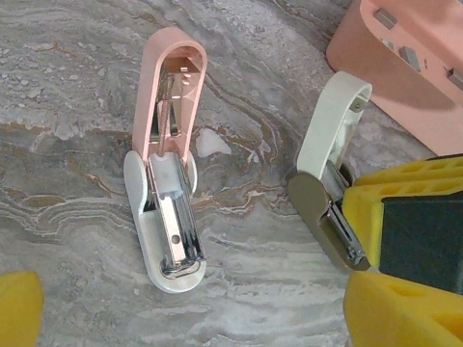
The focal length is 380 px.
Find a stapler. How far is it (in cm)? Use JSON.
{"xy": [160, 174], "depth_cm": 17.1}
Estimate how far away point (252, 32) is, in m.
0.270
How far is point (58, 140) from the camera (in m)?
0.182
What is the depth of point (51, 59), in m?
0.199
